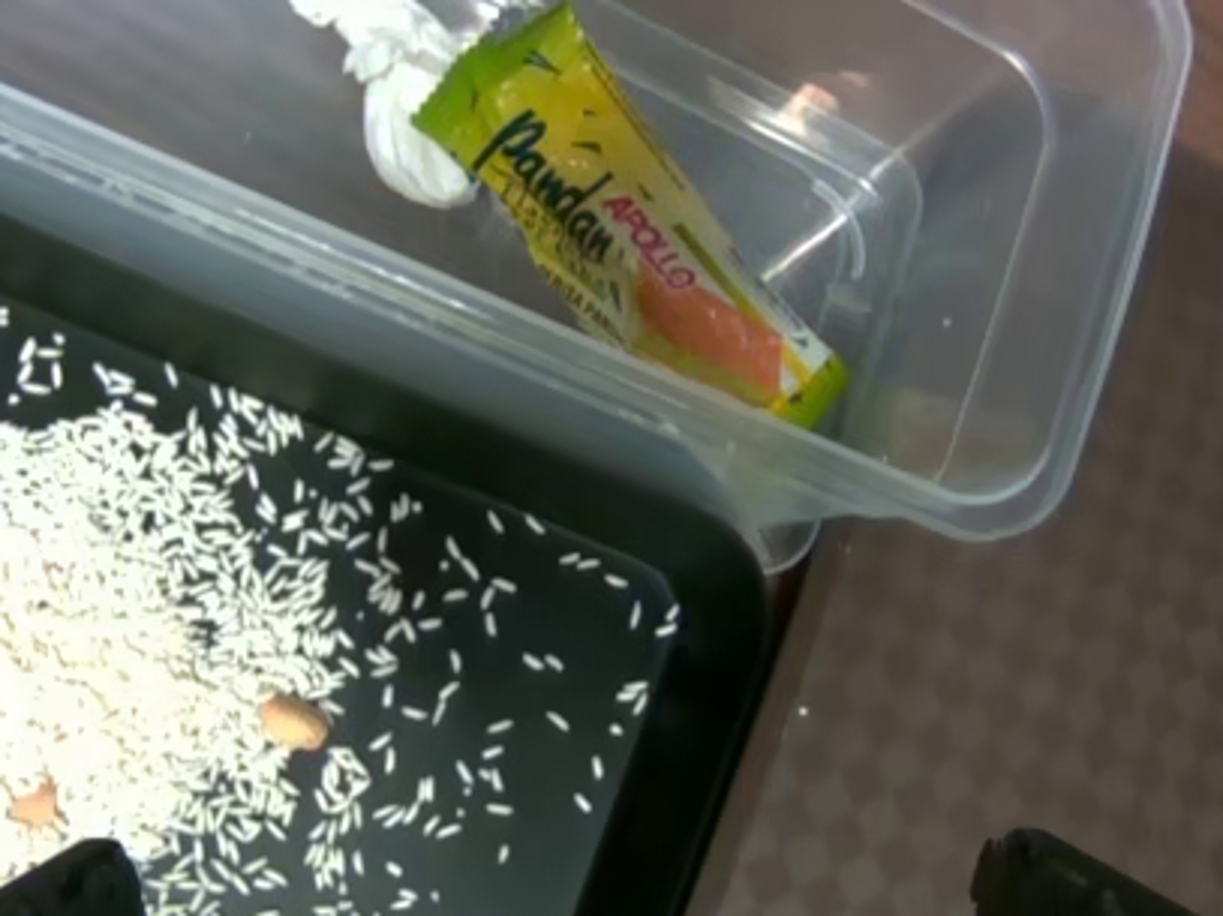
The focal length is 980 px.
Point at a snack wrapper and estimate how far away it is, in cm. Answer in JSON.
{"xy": [530, 115], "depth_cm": 23.0}
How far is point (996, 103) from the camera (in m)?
0.242
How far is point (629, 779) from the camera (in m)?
0.268
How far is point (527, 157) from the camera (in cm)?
23.7
